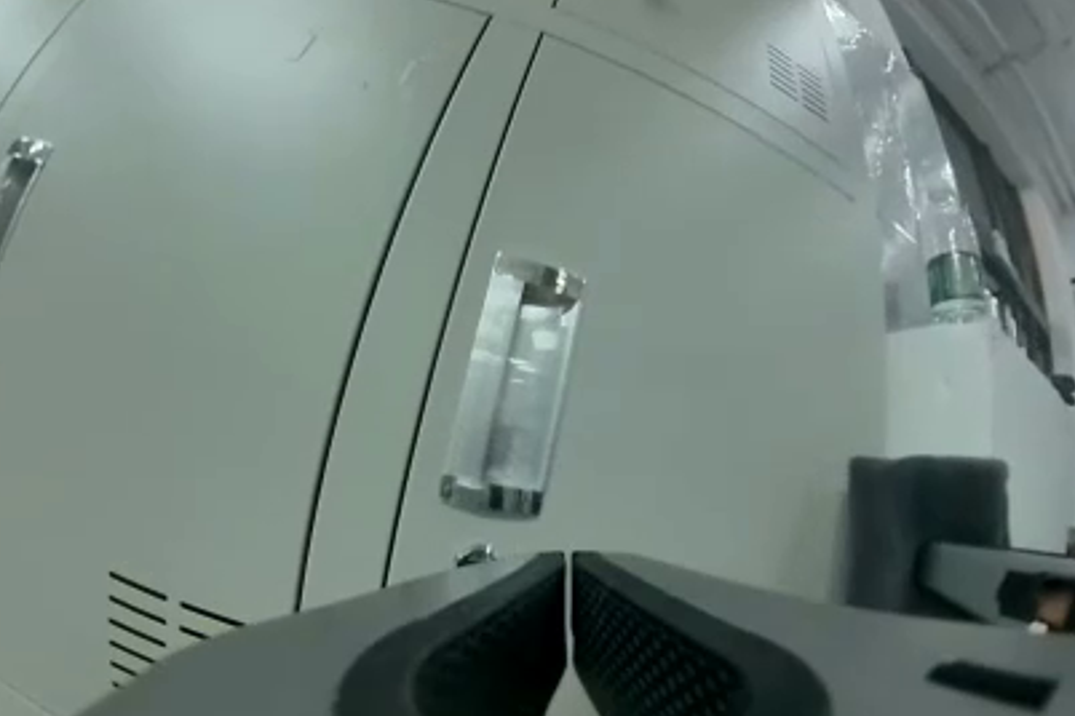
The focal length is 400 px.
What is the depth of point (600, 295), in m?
0.18
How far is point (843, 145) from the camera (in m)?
0.28
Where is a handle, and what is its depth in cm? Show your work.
Position in the image: (522, 340)
Endpoints: (489, 510), (540, 264)
Size in pixels = √((540 − 489)² + (510 − 264)²) = 251 px
Physical size ≈ 10.7 cm
Distance = focal length × physical size / size in pixels = 400 × 10.7 / 251 = 17.1 cm
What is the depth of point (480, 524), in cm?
15.1
